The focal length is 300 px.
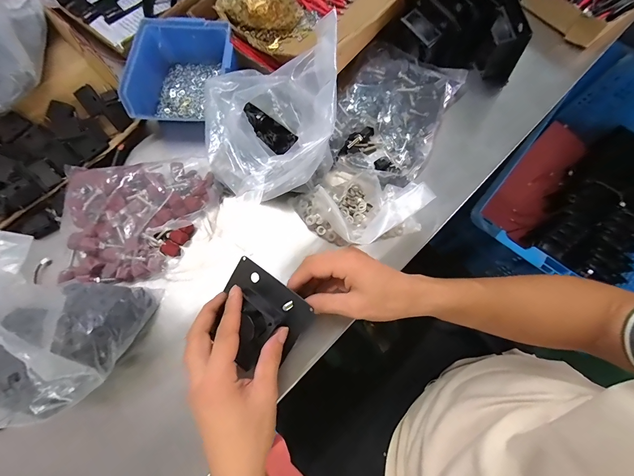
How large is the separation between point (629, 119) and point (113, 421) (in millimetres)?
1242

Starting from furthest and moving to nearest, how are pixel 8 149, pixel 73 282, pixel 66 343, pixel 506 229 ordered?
pixel 506 229 > pixel 8 149 > pixel 73 282 > pixel 66 343

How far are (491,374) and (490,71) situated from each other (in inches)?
16.79

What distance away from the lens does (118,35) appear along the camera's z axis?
1.516ft

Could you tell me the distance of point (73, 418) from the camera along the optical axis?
0.330 m

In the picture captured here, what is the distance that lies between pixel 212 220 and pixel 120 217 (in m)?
0.105

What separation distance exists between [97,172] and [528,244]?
2.802 feet

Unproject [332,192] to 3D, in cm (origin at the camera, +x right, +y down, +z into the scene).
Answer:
(2.0, -5.8, 37.6)

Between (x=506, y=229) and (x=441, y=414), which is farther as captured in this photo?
(x=506, y=229)

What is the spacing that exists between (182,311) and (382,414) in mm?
408

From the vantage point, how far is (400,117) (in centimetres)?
39.9

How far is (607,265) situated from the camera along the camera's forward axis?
2.166 feet

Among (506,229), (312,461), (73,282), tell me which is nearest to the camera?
(73,282)

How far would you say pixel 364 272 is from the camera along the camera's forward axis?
28.1cm

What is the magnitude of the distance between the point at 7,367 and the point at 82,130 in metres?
0.288

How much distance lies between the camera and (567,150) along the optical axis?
77.7 cm

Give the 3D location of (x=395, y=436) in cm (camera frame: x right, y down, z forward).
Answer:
(12.2, 30.9, 46.0)

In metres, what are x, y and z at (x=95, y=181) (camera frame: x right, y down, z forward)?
(-0.275, -0.070, 0.367)

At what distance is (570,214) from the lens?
680 mm

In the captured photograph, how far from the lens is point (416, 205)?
30.6cm

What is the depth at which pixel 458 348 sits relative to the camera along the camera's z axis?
55.1cm

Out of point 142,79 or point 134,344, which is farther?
point 142,79
